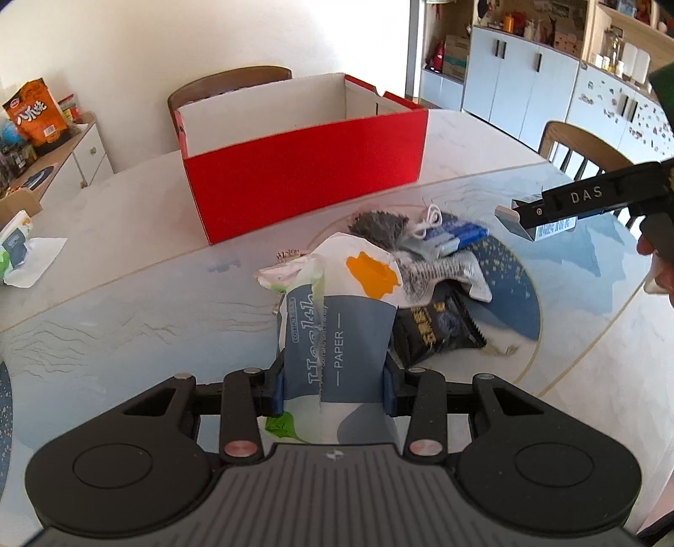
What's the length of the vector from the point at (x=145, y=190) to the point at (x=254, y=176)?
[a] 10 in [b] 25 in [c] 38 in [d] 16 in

[a] 10 in

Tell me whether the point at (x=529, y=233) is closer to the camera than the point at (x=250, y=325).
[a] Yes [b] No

[a] Yes

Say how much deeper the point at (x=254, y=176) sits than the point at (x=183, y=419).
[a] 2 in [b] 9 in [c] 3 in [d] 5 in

[b] 9 in

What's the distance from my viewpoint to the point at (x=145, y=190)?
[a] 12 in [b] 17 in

[b] 17 in

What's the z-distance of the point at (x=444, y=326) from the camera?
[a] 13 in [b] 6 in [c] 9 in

[c] 9 in

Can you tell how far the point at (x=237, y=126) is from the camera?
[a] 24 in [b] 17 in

[b] 17 in

